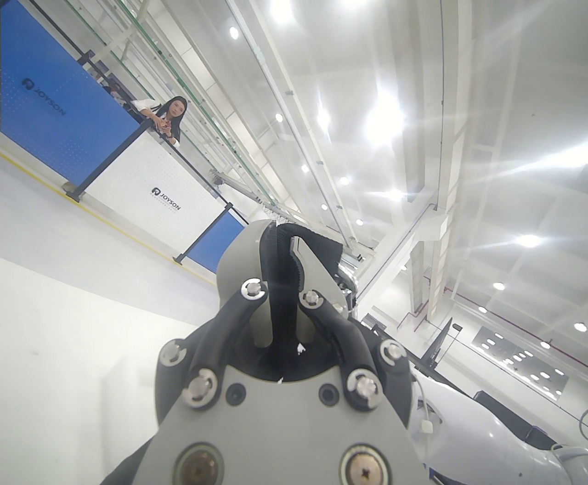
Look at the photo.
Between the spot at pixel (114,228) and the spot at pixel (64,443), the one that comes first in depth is the spot at pixel (64,443).
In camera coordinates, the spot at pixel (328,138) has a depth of 524 centimetres.
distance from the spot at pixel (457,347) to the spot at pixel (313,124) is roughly 762 centimetres
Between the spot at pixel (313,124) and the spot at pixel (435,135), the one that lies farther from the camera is the spot at pixel (313,124).
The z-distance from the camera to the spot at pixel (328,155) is 568 centimetres.
